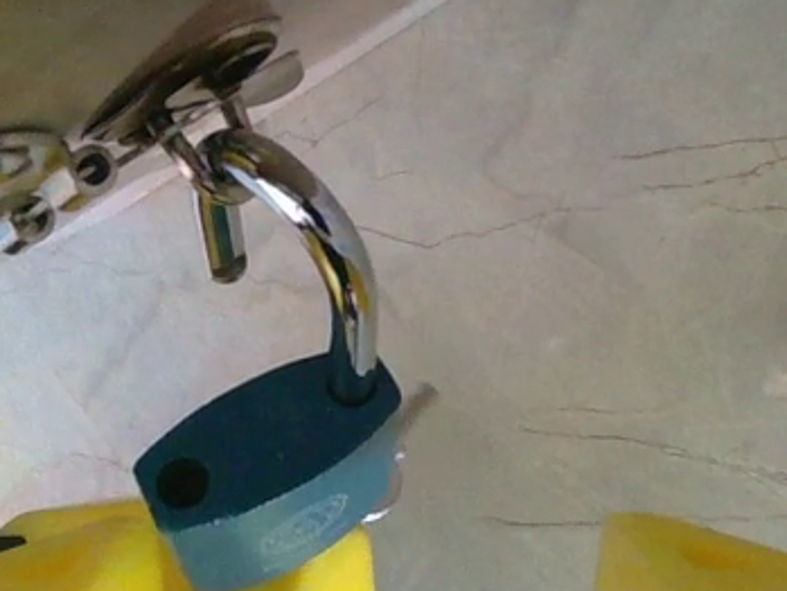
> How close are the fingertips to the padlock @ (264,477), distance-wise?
Right now, the padlock @ (264,477) is 2.5 centimeters from the gripper tips.
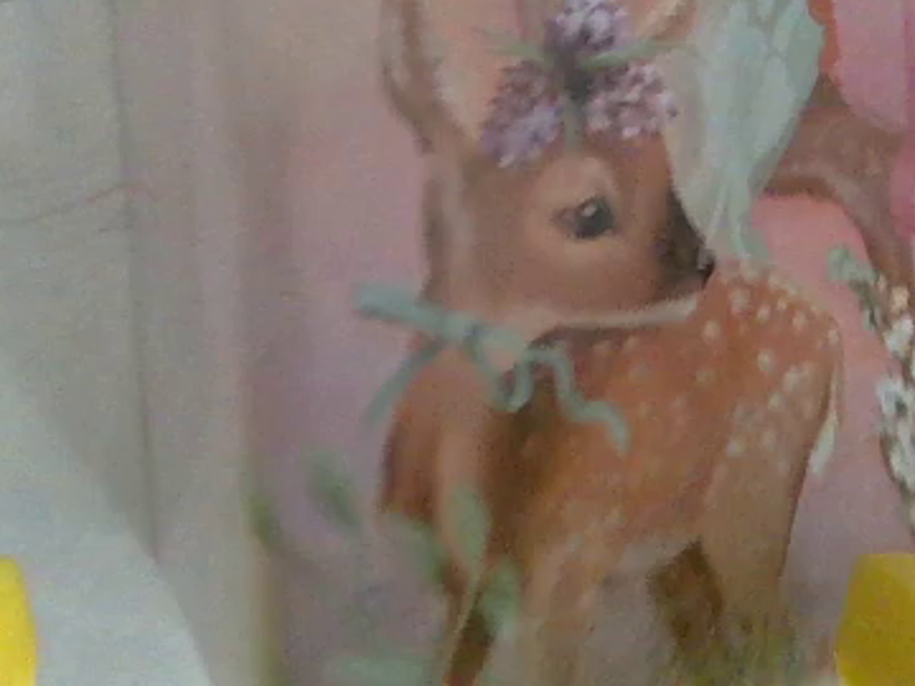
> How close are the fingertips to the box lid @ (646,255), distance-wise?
Right now, the box lid @ (646,255) is 3.8 centimeters from the gripper tips.
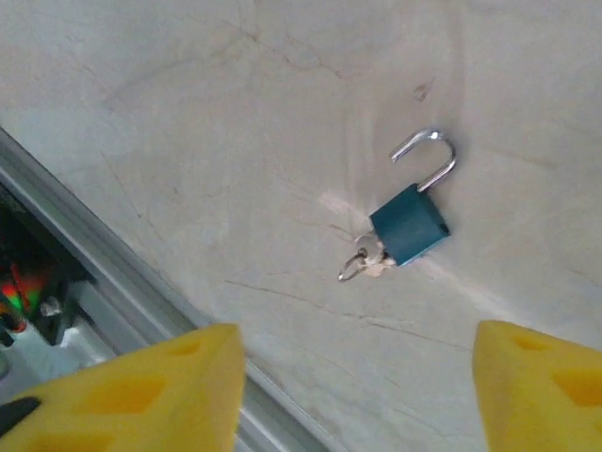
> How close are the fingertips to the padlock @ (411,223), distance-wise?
Right now, the padlock @ (411,223) is 8.6 centimeters from the gripper tips.
